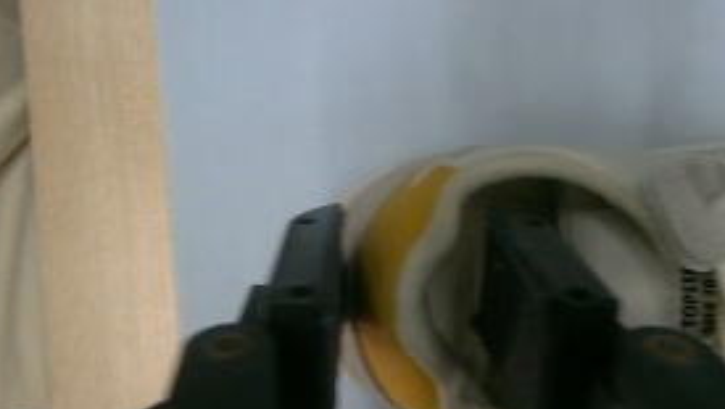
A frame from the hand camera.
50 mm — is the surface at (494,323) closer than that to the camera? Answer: no
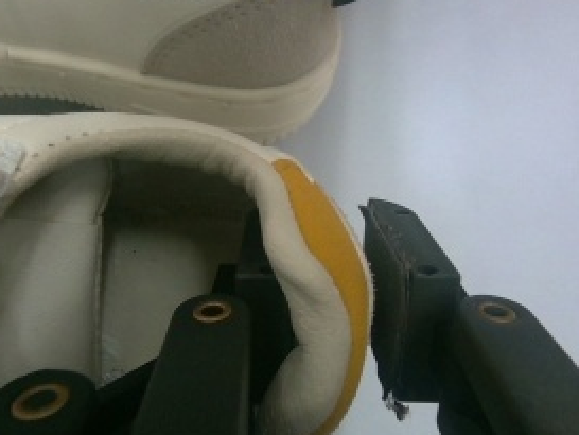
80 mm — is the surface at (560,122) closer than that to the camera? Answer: no
